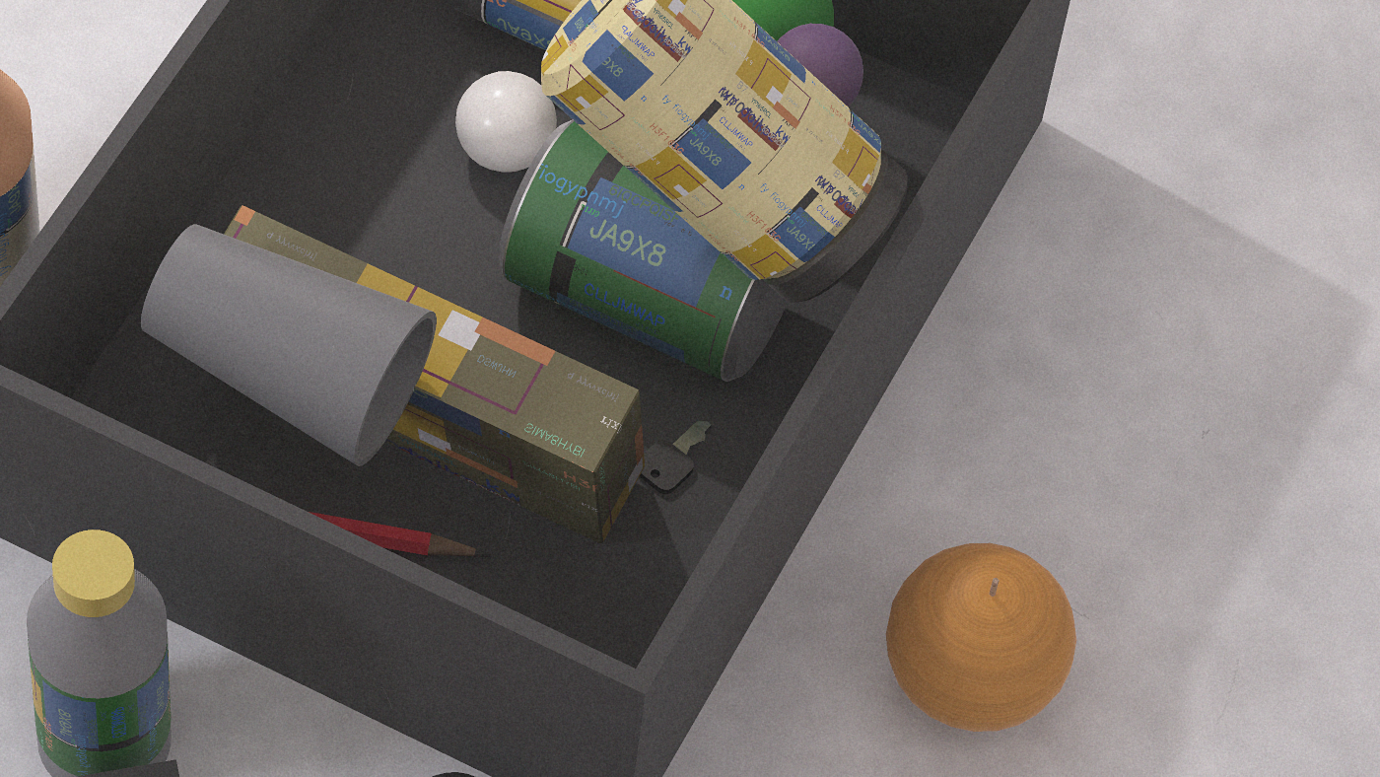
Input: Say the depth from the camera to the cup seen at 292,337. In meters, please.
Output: About 1.78 metres from the camera.
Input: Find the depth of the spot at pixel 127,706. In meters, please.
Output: That's 1.77 metres.
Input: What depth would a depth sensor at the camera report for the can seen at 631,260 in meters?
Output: Maybe 1.90 metres.
